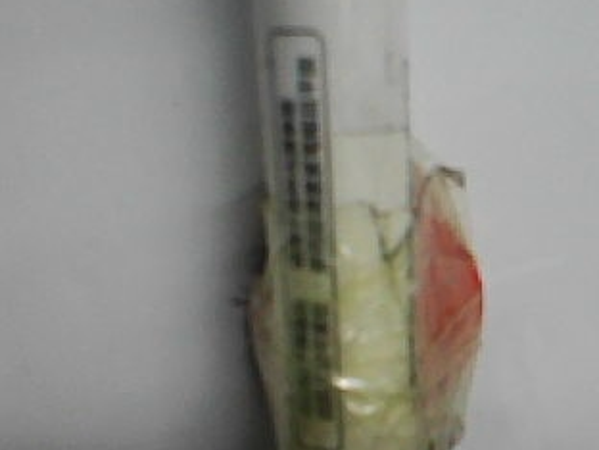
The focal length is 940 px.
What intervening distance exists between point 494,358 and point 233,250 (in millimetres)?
41

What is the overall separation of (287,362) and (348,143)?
0.025m

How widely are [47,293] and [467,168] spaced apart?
5.4 cm

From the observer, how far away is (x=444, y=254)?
4.34 inches

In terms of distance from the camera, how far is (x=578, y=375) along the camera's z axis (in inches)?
5.34

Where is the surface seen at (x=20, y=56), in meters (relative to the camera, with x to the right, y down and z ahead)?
(-0.030, -0.018, 0.107)

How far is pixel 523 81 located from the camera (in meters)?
0.119

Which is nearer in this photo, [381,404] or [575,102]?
[381,404]

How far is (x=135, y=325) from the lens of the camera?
11.9 centimetres

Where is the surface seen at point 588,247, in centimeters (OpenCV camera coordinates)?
(4.0, 0.3, 12.9)

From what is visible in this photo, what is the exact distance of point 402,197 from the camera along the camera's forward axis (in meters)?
0.094

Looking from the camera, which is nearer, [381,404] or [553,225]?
[381,404]

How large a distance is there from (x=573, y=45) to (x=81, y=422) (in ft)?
0.257

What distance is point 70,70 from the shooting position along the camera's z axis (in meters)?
0.108

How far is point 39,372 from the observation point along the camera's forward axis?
0.390 ft

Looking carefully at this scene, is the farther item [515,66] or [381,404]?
[515,66]

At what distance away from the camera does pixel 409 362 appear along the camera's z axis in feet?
0.325

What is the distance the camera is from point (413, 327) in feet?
0.326

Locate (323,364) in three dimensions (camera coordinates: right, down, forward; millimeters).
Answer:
(2, 14, 96)
